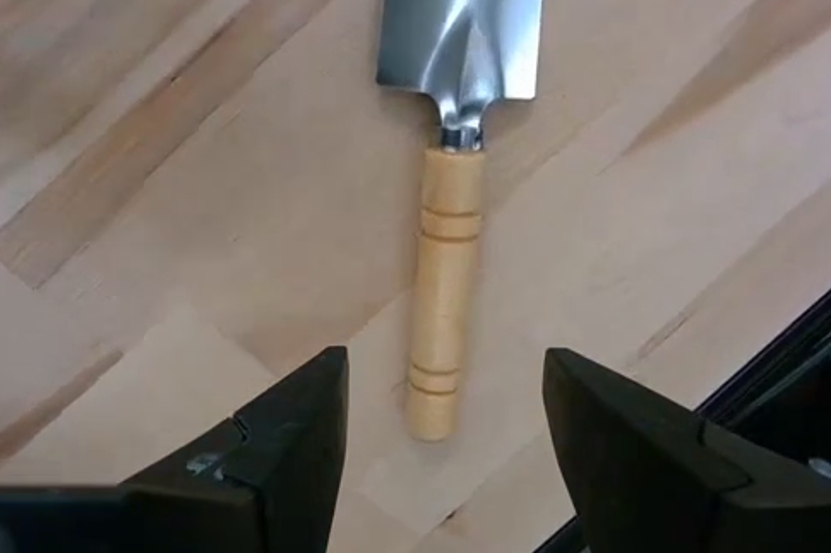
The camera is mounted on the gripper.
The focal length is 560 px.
wrist-cam end effector alignment to the wooden handle at x=446, y=259:
right by 0.5 centimetres and up by 0.6 centimetres
